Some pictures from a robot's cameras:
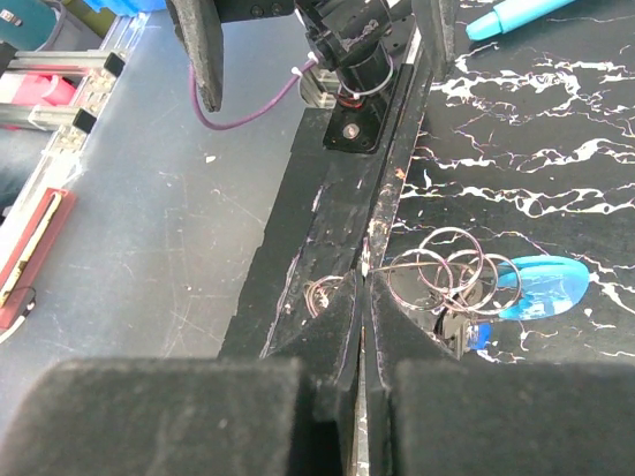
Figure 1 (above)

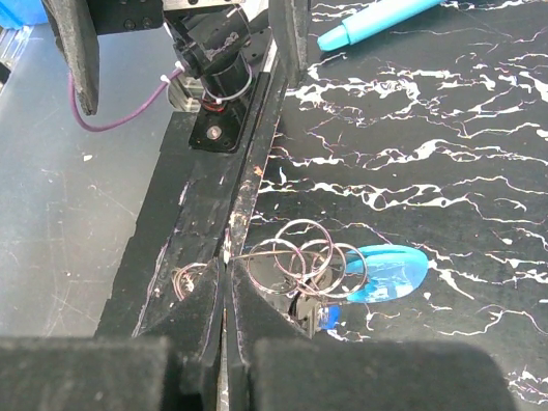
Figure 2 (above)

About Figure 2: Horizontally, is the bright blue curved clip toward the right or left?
right
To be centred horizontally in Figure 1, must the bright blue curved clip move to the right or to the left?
left
